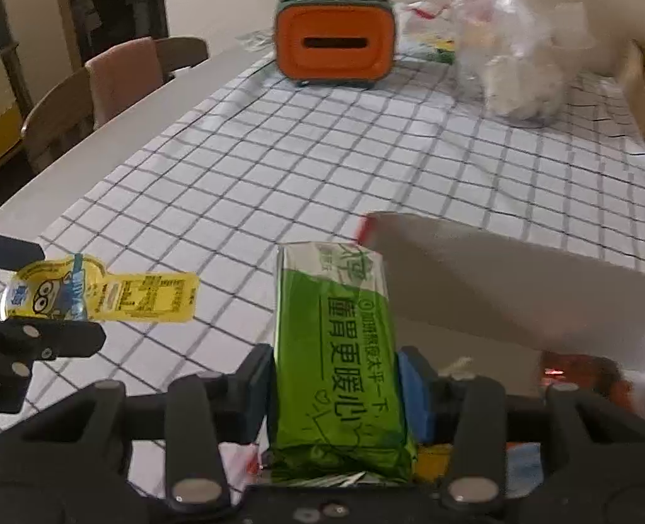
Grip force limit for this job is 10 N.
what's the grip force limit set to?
10 N.
Let me know the depth of the spot at (613, 190).
540 mm.
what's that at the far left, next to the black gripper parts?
A yellow packet with a cartoon face.
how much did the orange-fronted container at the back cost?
Can't tell from a photo.
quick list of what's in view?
A packet held in a black gripper, an open box, a yellow packet, a checked cloth, an orange-fronted container, clear plastic bags and wooden chairs.
